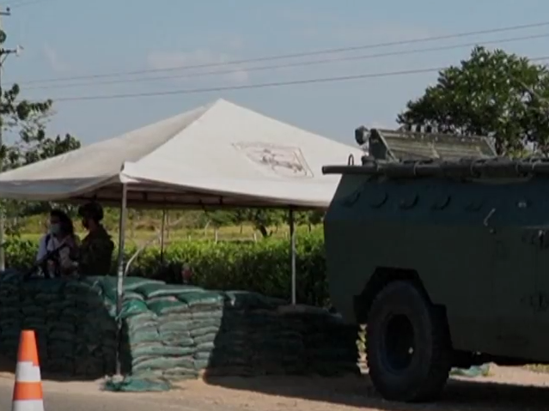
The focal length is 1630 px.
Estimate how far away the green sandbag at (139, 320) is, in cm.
1610.9
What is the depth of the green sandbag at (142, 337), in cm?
1609.4
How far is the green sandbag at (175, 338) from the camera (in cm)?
1628.1
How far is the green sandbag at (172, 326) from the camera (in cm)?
1626.6
